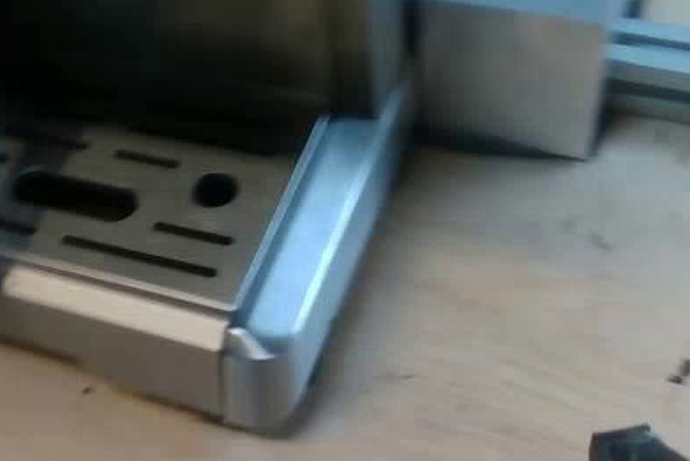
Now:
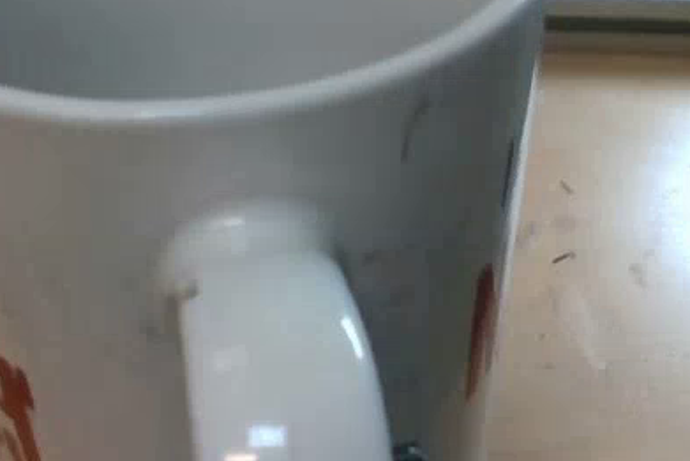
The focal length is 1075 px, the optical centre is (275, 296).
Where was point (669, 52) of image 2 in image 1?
out of view
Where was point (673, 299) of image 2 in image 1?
out of view
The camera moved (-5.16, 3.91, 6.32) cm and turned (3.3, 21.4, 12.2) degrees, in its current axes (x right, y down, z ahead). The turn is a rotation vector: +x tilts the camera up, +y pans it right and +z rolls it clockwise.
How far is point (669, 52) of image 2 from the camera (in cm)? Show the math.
Same point in image 1: out of view, so can't triangulate
Depth by eye ≈ 47.4 cm
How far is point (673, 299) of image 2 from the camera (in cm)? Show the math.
Same point in image 1: out of view, so can't triangulate
Depth by eye ≈ 38.9 cm
